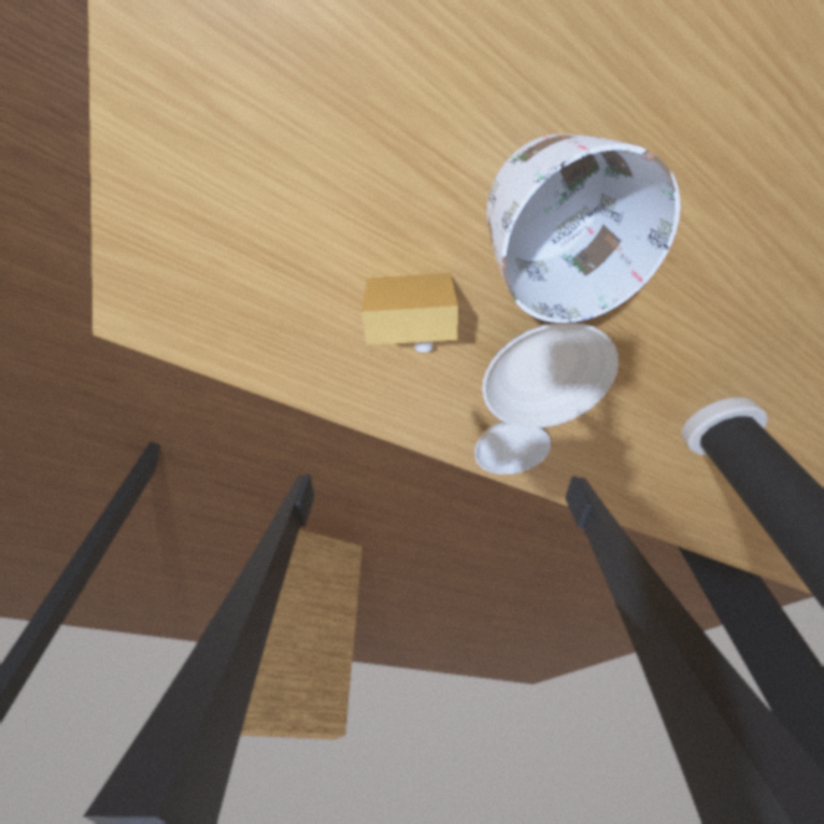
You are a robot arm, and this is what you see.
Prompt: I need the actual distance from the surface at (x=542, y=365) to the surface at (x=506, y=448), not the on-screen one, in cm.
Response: 14.3

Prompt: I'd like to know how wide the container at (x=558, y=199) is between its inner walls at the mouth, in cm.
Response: 10.3

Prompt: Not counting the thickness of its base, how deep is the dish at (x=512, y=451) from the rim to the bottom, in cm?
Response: 1.7

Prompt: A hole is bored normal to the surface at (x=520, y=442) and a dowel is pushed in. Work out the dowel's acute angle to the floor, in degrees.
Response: 90

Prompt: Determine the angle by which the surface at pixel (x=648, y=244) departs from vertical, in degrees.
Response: 2

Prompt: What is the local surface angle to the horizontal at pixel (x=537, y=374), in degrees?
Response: 0

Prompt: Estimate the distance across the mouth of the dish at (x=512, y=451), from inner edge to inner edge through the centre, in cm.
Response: 9.7

